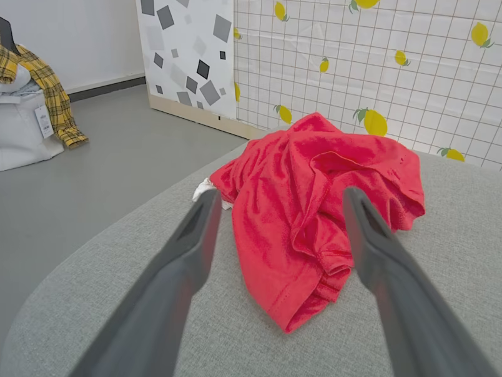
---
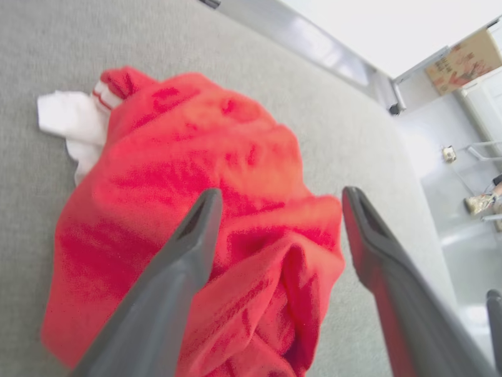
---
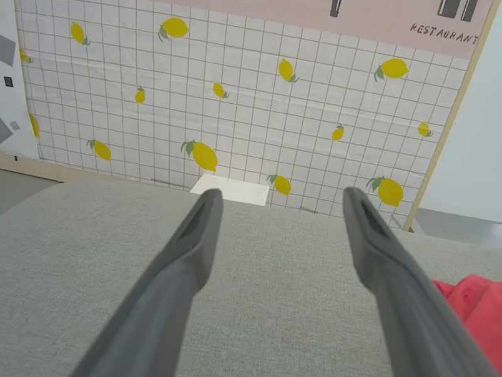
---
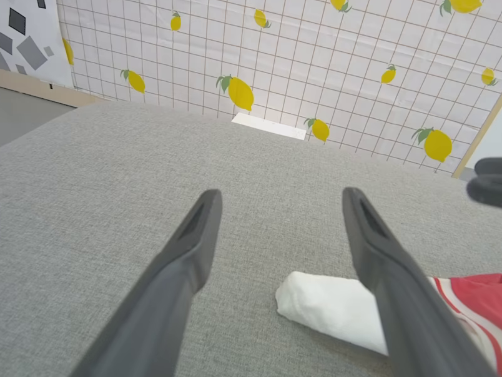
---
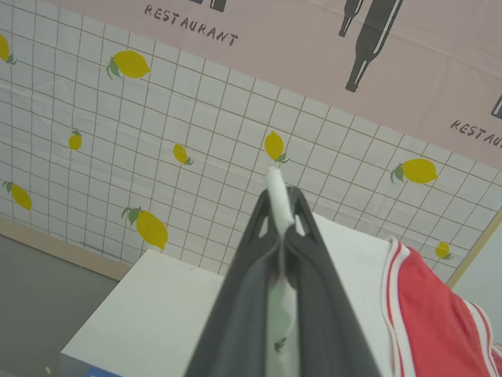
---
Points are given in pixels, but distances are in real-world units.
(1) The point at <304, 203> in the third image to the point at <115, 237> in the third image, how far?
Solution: 0.714 metres
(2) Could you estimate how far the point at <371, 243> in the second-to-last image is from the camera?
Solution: 0.081 metres.
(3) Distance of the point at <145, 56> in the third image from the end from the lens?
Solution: Depth: 0.859 metres.
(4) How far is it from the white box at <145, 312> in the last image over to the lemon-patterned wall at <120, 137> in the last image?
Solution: ~0.364 metres
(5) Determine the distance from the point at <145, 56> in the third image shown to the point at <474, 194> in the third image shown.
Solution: Best guess: 1.224 metres.
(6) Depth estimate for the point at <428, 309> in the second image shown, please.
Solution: 0.066 metres, roughly.
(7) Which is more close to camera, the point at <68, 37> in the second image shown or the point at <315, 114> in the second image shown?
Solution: The point at <68, 37> in the second image shown.
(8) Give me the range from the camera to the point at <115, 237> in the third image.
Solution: I'd estimate 0.360 metres.
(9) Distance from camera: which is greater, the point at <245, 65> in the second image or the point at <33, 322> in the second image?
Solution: It would be the point at <245, 65> in the second image.
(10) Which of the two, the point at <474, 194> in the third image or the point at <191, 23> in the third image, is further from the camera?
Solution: the point at <474, 194> in the third image
